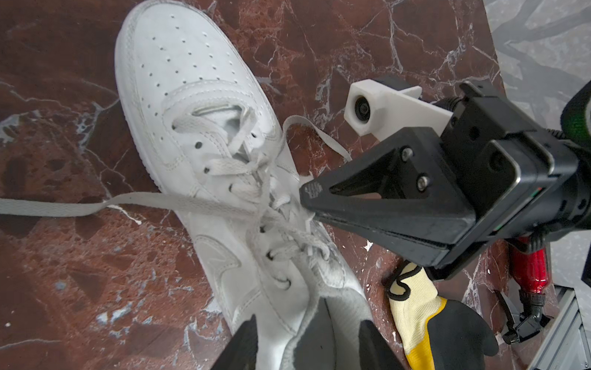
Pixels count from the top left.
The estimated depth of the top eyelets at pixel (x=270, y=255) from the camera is 11cm.
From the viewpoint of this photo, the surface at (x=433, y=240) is 13cm away.
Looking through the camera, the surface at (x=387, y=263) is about 27cm away.
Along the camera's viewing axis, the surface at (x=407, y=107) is 18cm out.
